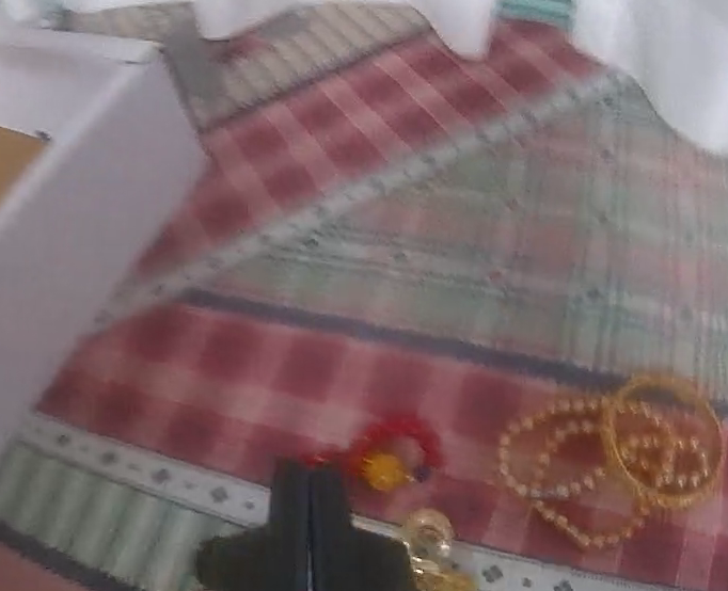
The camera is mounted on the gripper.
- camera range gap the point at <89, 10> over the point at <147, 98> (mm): 215
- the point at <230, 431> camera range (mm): 319
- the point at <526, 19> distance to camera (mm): 465
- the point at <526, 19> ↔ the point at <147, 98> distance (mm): 295
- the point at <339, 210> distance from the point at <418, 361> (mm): 110
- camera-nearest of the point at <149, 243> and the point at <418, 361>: point at <418, 361>
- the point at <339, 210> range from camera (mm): 387
